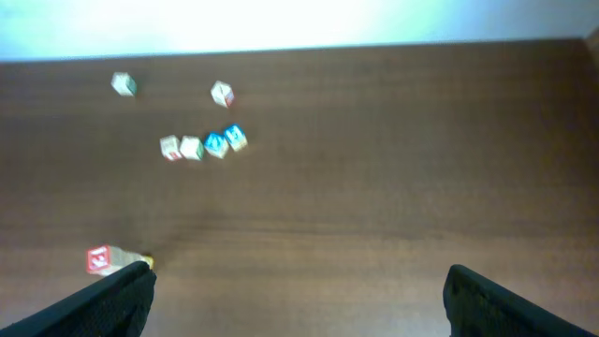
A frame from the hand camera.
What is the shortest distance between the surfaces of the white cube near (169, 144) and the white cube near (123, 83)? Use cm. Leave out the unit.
16.0
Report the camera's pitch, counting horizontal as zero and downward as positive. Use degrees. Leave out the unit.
67
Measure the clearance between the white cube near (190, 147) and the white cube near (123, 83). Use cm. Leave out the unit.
18.5
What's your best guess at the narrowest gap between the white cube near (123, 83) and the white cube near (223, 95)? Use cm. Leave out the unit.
17.9
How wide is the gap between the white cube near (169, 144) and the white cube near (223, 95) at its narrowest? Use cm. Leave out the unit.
10.9
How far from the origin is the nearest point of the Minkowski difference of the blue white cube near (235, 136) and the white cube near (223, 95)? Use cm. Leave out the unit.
6.8
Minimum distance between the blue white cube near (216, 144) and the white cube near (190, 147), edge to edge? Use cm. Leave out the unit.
0.9
